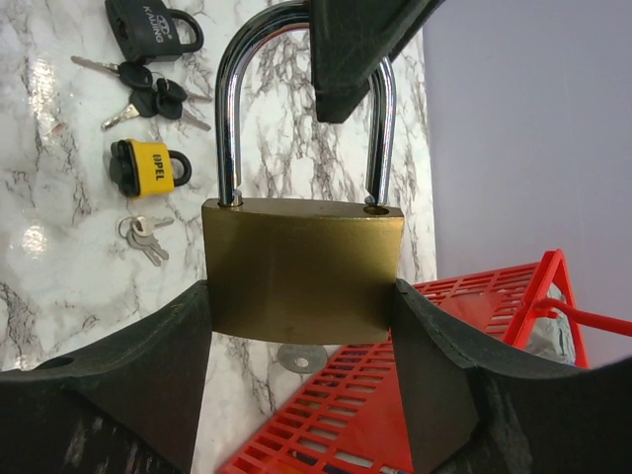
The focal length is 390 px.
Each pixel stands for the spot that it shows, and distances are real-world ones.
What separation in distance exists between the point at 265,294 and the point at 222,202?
0.034m

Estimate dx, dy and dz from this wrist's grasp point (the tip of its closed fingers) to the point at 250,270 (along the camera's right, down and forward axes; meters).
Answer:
(-0.016, -0.009, -0.021)

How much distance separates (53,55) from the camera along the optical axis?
307mm

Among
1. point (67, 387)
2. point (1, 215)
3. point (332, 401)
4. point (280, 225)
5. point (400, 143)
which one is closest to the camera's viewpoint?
point (67, 387)

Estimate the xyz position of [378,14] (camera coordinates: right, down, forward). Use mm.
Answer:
(15, -57, 97)

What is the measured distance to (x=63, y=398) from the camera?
60mm

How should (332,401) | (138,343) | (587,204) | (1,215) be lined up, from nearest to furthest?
(138,343) < (1,215) < (332,401) < (587,204)

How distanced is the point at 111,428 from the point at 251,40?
0.329ft

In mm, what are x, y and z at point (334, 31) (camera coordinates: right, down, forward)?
(4, -53, 99)

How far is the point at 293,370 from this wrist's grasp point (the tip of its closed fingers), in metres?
0.320

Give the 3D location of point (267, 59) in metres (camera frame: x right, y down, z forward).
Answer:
(-0.063, -0.221, 0.475)

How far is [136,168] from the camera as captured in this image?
315mm

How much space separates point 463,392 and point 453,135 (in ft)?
2.450

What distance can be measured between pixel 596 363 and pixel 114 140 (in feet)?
2.207

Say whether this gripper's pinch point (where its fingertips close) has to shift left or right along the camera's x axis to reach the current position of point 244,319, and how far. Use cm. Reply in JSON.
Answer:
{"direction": "left", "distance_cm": 2.0}

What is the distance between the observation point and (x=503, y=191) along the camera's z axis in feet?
2.188

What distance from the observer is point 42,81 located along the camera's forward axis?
30.0 cm

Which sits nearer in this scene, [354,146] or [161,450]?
[161,450]

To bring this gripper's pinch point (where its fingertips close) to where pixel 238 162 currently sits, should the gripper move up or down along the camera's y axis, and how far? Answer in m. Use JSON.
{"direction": "up", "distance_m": 0.044}

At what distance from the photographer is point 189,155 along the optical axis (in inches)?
15.14

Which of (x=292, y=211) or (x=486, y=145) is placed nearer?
(x=292, y=211)

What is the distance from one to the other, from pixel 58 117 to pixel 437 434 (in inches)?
13.75

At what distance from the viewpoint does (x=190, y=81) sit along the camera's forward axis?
0.394 metres

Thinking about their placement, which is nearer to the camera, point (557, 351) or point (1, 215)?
point (1, 215)

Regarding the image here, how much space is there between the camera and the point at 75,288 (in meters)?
0.300

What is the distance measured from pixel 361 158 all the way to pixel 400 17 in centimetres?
50.3

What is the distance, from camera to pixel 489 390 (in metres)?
0.060
